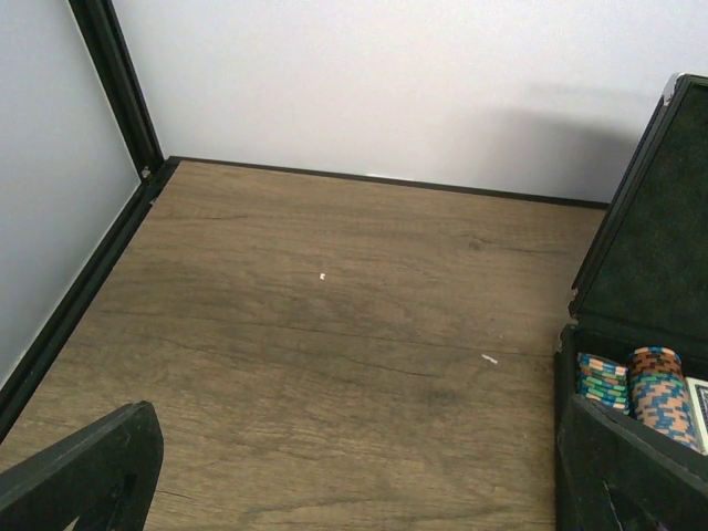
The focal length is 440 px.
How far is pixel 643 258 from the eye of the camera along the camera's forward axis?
35.4 centimetres

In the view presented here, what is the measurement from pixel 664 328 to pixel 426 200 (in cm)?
28.0

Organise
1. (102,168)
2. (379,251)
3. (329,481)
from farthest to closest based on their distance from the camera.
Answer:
(102,168) > (379,251) > (329,481)

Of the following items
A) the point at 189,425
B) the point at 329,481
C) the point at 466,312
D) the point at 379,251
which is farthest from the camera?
the point at 379,251

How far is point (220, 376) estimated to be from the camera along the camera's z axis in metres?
0.37

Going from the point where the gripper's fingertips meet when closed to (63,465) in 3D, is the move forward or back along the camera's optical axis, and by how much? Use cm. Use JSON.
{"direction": "back", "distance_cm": 3.0}

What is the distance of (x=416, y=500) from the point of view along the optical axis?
0.32 m

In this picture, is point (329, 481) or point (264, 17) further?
point (264, 17)

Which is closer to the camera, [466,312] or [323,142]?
[466,312]

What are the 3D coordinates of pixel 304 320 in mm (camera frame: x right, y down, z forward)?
(-51, 49, 414)

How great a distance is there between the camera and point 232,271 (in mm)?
448

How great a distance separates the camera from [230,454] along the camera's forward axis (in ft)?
1.08

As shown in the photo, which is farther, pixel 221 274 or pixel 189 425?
pixel 221 274

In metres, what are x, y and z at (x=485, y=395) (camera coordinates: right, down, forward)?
(0.110, 0.109, 0.374)

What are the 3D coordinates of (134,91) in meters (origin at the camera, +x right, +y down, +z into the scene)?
(-0.272, -0.216, 0.520)

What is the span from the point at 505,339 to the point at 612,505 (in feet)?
1.14

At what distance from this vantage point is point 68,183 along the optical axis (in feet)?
1.51

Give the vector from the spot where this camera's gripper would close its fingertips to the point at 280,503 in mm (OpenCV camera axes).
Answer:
(-57, 135, 215)

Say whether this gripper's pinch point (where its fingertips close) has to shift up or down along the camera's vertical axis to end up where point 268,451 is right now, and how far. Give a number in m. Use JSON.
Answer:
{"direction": "down", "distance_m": 0.106}

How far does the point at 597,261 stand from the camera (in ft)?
1.19

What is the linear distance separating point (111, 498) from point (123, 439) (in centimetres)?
1.1

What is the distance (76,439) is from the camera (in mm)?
73

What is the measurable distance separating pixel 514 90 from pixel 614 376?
0.32m

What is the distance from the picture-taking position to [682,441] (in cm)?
31.1

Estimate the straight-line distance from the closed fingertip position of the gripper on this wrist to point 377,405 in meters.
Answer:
0.28

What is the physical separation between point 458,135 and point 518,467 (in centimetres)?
37.2

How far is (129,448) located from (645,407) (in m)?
0.38
